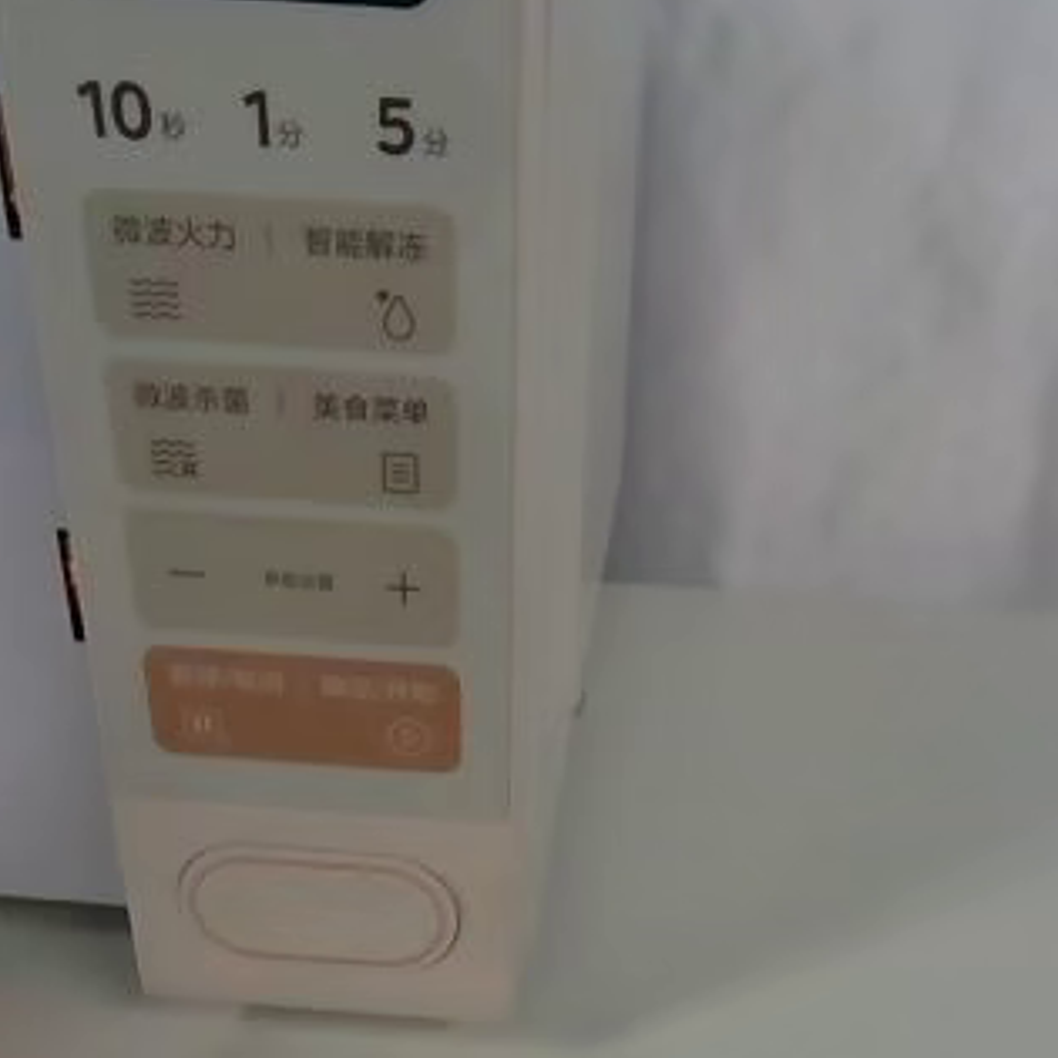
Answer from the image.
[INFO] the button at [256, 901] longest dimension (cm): 6
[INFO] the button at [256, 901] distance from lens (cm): 27
